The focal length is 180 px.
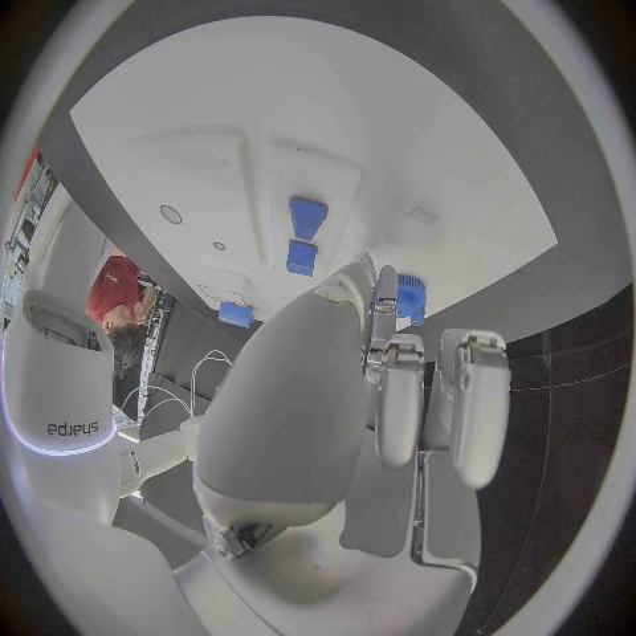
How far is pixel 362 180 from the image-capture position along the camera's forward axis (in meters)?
0.093

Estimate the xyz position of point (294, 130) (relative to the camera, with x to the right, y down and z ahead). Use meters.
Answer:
(-0.013, -0.077, 0.072)

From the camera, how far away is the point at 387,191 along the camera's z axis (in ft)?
0.313

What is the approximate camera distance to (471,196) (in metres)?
0.078

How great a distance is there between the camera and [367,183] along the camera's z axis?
0.094m

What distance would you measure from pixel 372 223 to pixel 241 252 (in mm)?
120

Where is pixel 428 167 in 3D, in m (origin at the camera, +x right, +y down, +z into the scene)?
(0.059, -0.066, 0.075)

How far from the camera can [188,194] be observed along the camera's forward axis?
0.099 m

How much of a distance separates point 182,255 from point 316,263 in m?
0.169

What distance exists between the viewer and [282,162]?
0.269 ft

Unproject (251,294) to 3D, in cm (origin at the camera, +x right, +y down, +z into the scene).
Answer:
(-10.9, -3.0, 26.7)

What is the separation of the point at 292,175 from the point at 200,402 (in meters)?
1.291

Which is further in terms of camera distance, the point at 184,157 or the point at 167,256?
the point at 167,256

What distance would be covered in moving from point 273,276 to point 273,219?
0.298 feet

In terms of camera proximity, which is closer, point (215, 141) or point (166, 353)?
point (215, 141)

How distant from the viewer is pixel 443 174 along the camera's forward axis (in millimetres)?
75

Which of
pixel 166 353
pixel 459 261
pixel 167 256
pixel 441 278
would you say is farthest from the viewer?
pixel 166 353

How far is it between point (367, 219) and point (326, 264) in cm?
5.3

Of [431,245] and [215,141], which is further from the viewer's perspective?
[431,245]

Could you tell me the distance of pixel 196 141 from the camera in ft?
0.231

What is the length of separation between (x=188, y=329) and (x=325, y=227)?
1302mm

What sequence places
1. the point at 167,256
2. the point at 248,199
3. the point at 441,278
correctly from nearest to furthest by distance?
the point at 248,199, the point at 441,278, the point at 167,256

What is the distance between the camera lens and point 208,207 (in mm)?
110
